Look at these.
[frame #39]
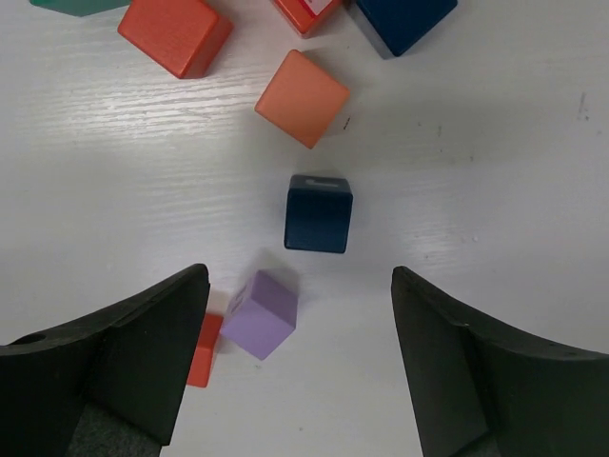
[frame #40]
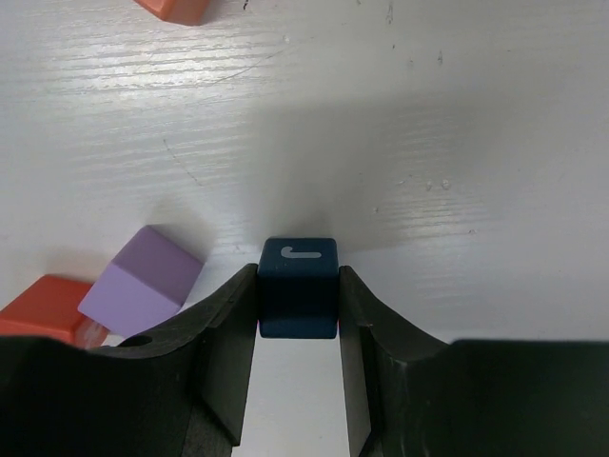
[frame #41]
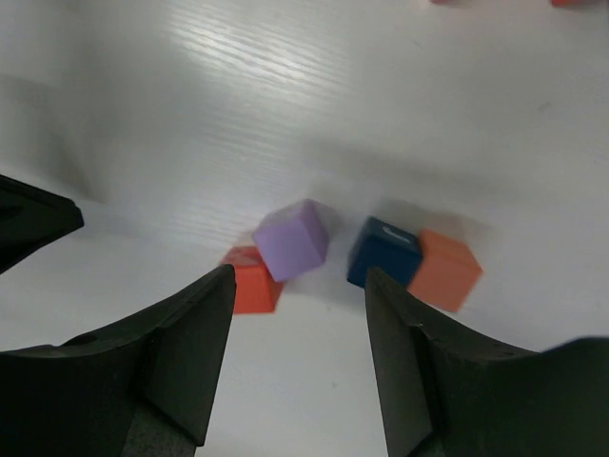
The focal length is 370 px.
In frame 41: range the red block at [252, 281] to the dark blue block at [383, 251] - 2.8 inches.
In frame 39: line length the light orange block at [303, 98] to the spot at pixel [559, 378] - 5.2 inches.
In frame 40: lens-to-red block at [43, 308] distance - 5.9 inches.
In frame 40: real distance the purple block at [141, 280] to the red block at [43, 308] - 2.1 inches.
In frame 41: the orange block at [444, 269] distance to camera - 7.4 inches.
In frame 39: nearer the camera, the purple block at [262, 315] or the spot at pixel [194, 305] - The spot at pixel [194, 305].
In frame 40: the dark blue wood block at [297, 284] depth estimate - 5.2 inches.
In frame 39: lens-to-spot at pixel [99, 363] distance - 2.9 inches.
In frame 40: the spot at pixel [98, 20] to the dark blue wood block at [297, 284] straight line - 4.4 inches.
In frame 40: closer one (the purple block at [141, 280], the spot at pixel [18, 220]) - The purple block at [141, 280].
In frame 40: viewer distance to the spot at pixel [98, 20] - 4.8 inches.
